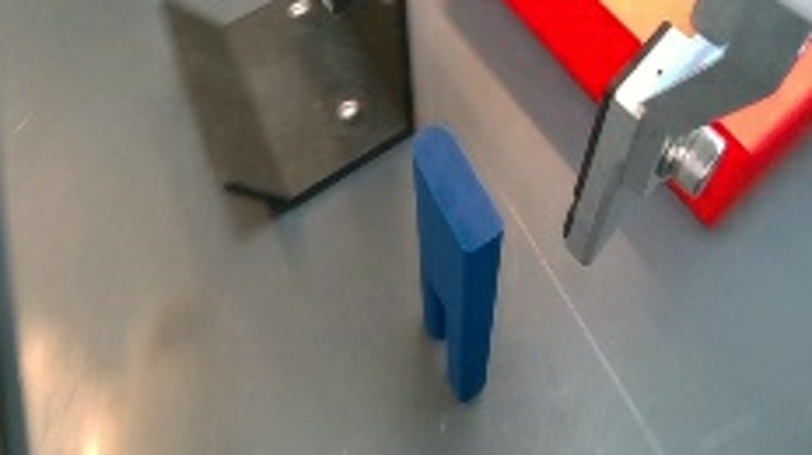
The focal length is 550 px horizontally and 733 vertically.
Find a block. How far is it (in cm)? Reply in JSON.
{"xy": [460, 229], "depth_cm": 16.9}
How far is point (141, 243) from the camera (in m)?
0.291
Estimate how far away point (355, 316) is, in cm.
26.8
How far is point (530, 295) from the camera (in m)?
0.269
